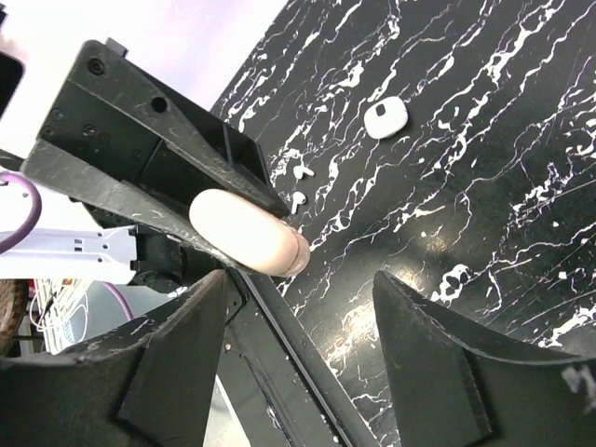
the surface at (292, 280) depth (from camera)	509 millimeters
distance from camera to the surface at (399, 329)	104 millimeters
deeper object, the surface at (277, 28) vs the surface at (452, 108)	the surface at (277, 28)
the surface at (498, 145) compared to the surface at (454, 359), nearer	the surface at (454, 359)
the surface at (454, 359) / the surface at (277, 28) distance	689 millimeters
